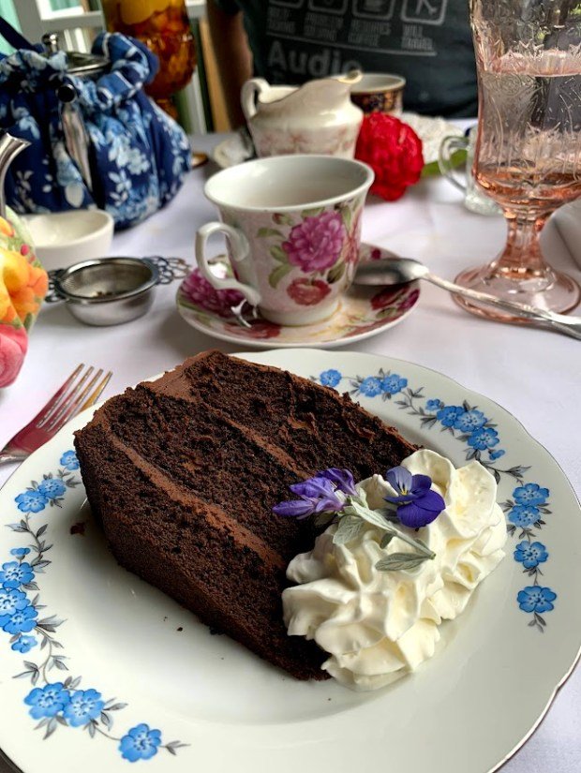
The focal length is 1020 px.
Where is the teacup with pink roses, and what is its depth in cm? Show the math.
Position in the image: (288, 233)
Edges: (263, 316), (314, 156)
Size in pixels = √((314 − 263)² + (316 − 156)²) = 168 px
Physical size ≈ 10.6 cm
Distance from the camera = focal length × physical size ÷ size in pixels = 1020 × 10.6 ÷ 168 = 64.4 cm
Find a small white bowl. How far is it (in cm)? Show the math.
Position in the image: (70, 236)
Edges: (32, 240), (112, 230)
Size in pixels = √((112 − 32)² + (240 − 230)²) = 81 px
Physical size ≈ 6.0 cm
Distance from the camera = focal length × physical size ÷ size in pixels = 1020 × 6.0 ÷ 81 = 75.6 cm
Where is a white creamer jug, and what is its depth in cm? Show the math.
Position in the image: (303, 116)
Edges: (244, 113), (362, 117)
Size in pixels = √((362 − 244)² + (117 − 113)²) = 118 px
Physical size ≈ 8.8 cm
Distance from the camera = focal length × physical size ÷ size in pixels = 1020 × 8.8 ÷ 118 = 76.1 cm
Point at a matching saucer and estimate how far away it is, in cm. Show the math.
Position in the image: (322, 334)
Edges: (180, 312), (410, 310)
Size in pixels = √((410 − 180)² + (312 − 310)²) = 230 px
Physical size ≈ 14.9 cm
Distance from the camera = focal length × physical size ÷ size in pixels = 1020 × 14.9 ÷ 230 = 66.1 cm
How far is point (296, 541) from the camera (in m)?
0.500
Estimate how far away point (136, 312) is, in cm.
67.7
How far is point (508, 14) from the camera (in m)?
0.599
